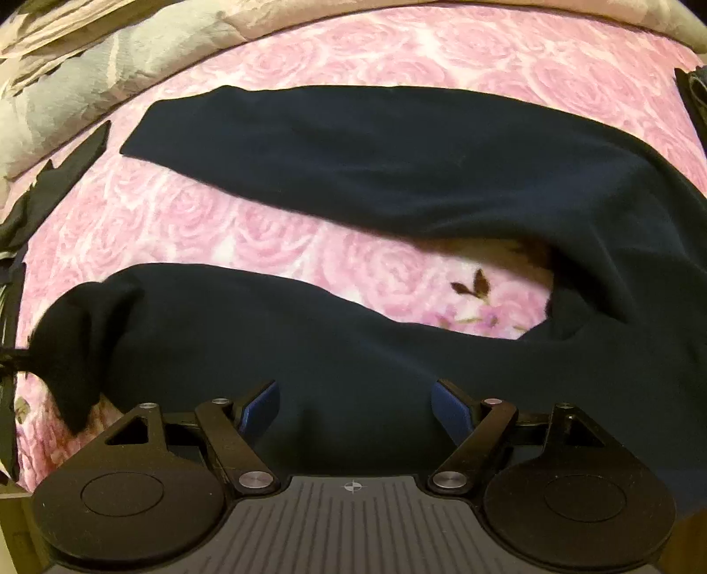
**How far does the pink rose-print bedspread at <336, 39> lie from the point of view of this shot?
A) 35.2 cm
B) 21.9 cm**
A)

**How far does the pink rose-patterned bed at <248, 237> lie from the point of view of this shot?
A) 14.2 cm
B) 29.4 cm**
B)

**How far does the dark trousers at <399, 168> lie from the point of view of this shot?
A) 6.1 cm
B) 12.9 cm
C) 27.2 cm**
C)

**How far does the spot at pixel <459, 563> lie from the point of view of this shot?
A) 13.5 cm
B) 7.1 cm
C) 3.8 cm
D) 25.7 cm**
C)

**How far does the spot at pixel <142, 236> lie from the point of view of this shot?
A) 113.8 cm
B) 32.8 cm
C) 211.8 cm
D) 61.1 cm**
B)

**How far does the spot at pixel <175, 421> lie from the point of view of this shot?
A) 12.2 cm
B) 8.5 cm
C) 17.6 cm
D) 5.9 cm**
B)

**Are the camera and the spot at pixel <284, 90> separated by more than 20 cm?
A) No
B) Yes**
B)

